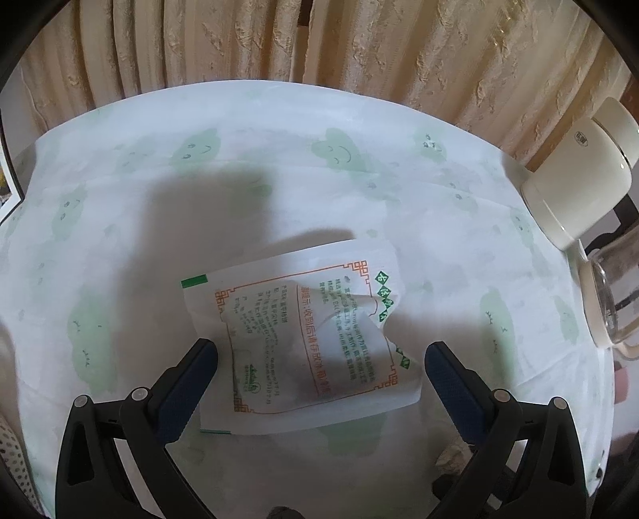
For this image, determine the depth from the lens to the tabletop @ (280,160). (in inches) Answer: 6.4
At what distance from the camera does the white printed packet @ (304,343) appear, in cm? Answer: 9.8
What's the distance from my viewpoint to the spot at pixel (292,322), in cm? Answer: 10.1
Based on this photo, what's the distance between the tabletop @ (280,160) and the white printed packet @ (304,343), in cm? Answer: 13.0
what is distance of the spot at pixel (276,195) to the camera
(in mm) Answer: 147
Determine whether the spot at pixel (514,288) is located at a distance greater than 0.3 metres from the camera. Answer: no
